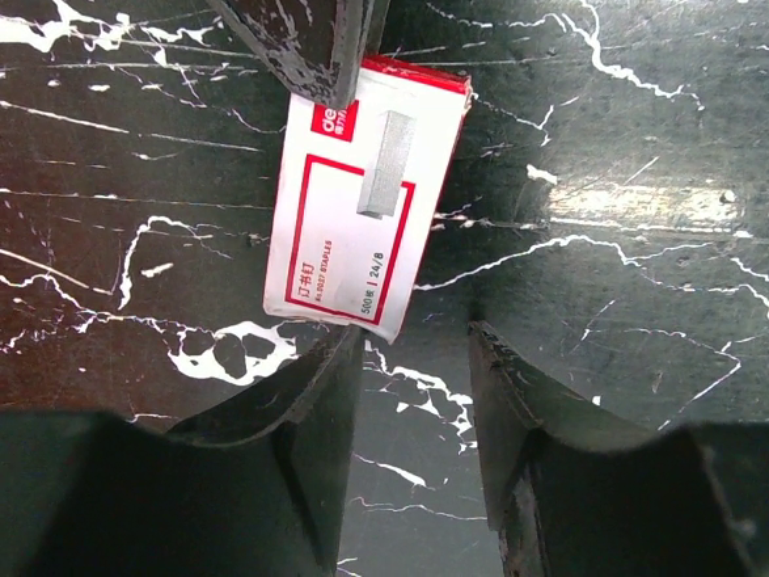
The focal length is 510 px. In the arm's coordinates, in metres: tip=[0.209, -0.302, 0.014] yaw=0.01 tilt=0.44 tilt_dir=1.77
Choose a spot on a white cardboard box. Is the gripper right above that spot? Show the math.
White cardboard box: pixel (362, 171)
Where the gripper would land: (415, 325)
Error right in the picture ~ -0.011 m
Error up in the picture ~ 0.050 m
Picture right, in the arm's axes = (cos(yaw), sin(yaw)) = (cos(0.01), sin(0.01)) = (1.000, 0.010)
Picture up, in the arm's axes = (-sin(yaw), cos(yaw)) = (-0.010, 1.000)
Move = error right * picture right + error up * picture up = -0.011 * (1.000, 0.010) + 0.050 * (-0.010, 1.000) = (-0.011, 0.050) m
Target = tip + move = (0.209, -0.302) + (-0.011, 0.050) = (0.198, -0.252) m
Length of the move = sqrt((-0.011)**2 + 0.050**2) = 0.051 m
Lined up (within 0.02 m)? 0.051 >= 0.02, so no
